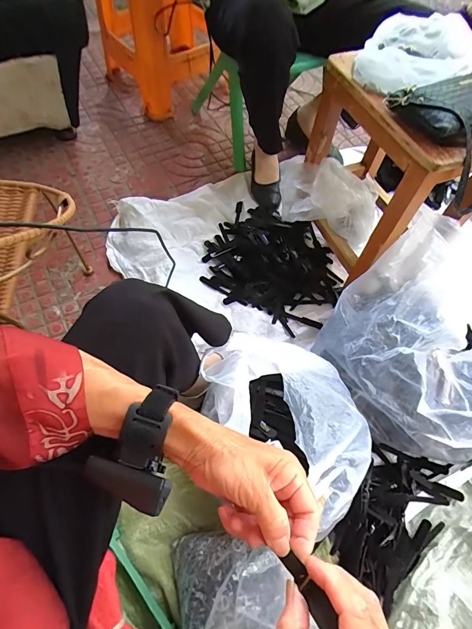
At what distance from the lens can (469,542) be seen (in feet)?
1.884

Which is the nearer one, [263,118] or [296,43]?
[296,43]

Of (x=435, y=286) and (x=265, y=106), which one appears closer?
(x=435, y=286)

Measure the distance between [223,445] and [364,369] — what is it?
1.319ft

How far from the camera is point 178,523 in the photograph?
0.581 metres

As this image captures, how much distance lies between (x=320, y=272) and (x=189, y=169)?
1.708 ft

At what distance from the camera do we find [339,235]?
0.784 metres

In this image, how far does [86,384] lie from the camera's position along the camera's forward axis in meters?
0.267

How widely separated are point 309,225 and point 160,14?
2.157ft

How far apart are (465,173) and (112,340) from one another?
0.560 meters

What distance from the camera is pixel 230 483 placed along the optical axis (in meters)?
0.241

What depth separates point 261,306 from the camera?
80.0 centimetres

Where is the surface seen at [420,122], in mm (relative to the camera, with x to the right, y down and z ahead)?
(272, -283, 508)

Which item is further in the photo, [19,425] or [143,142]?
[143,142]

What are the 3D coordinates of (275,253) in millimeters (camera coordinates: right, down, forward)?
(99, -151, 845)

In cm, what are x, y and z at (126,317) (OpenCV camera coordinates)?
(-10.9, 0.4, 33.7)

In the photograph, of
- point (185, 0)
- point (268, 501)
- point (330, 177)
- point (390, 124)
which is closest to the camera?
point (268, 501)

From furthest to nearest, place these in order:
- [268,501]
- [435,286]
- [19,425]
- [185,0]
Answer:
[185,0] > [435,286] > [19,425] > [268,501]

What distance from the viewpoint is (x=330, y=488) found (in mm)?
492

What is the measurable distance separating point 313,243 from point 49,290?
66.3cm

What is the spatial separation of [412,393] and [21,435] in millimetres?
559

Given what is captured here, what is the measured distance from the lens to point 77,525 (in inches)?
12.81

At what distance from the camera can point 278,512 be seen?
0.766 feet
